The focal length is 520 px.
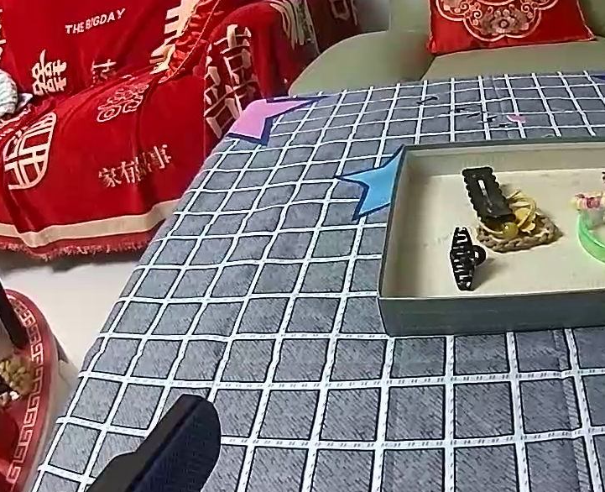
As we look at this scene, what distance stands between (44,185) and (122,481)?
156.1 centimetres

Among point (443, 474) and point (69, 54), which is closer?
point (443, 474)

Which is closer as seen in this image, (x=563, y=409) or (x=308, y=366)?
(x=563, y=409)

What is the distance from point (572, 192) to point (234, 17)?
93.2cm

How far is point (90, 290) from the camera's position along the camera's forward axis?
1.490 metres

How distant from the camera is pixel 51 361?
2.445ft

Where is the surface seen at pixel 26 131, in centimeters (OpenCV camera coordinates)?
(-90.4, -35.2, 146.5)

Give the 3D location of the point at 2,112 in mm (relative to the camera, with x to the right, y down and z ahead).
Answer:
(-1194, -496, 1718)

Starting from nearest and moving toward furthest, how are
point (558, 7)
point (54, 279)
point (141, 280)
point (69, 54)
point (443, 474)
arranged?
point (443, 474)
point (141, 280)
point (558, 7)
point (54, 279)
point (69, 54)

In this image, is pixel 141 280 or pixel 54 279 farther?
pixel 54 279

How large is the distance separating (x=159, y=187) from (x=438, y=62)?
2.560 feet

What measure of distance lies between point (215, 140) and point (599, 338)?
3.504ft

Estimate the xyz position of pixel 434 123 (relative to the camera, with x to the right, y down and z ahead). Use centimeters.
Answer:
(15.1, -14.5, 58.3)

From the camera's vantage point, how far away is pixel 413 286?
0.368 m

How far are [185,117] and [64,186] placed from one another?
1.545ft

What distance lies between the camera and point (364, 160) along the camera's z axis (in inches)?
21.43

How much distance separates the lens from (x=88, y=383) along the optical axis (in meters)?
0.372

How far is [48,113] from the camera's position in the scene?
1.499 m

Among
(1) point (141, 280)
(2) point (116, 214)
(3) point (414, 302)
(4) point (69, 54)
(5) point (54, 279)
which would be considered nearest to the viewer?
(3) point (414, 302)

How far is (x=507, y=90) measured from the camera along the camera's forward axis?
2.050 feet

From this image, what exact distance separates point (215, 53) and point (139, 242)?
0.604m

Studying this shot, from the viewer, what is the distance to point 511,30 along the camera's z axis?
3.529 ft

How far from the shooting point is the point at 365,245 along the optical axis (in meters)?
0.425
